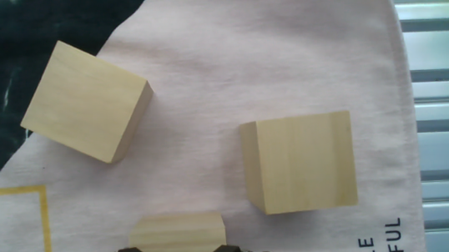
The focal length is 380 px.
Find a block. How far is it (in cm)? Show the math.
Location: (92, 96)
Edges: (70, 146), (107, 62)
Span in the image = √((107 - 70)² + (146 - 62)²) = 92 px
Physical span ≈ 5.7 cm
Depth = focal length · physical span / span in the image = 380 · 5.7 / 92 = 23.5 cm
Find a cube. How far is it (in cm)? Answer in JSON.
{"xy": [179, 238], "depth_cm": 21.5}
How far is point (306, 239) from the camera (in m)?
0.30
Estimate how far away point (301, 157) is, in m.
0.24
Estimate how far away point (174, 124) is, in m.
0.29
